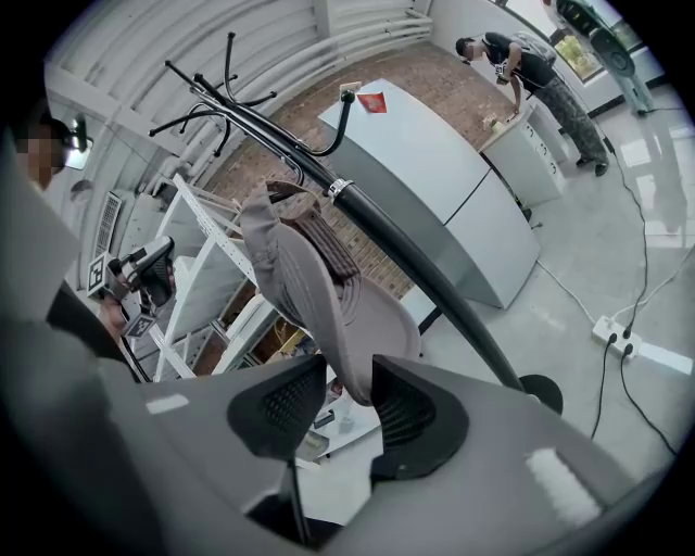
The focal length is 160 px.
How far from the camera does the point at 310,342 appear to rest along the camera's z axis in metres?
0.79

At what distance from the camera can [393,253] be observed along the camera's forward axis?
264 mm

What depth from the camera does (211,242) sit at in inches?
24.47

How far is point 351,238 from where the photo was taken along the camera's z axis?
1.27 m

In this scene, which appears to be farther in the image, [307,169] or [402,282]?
[402,282]

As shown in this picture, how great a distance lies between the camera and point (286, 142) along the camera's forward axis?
0.24 meters

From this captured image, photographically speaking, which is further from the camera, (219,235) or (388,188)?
(388,188)

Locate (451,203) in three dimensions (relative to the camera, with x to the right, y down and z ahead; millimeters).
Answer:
(472, -340, 660)

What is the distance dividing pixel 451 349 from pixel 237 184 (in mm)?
2211

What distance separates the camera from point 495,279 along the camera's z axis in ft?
2.29

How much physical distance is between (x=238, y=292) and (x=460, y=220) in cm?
168.0

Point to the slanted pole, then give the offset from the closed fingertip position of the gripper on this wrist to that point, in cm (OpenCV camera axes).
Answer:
(413, 256), offset (11.0, -8.5, 15.2)

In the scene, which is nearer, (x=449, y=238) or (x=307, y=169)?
(x=307, y=169)

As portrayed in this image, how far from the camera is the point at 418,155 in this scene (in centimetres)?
64.0

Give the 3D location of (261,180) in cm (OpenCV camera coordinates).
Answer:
(-79.2, -84.7, 123.1)

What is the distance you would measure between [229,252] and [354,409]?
1.02m

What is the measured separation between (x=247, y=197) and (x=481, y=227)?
68.49 inches

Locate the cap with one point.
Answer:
(315, 293)

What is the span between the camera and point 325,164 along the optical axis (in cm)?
121.9
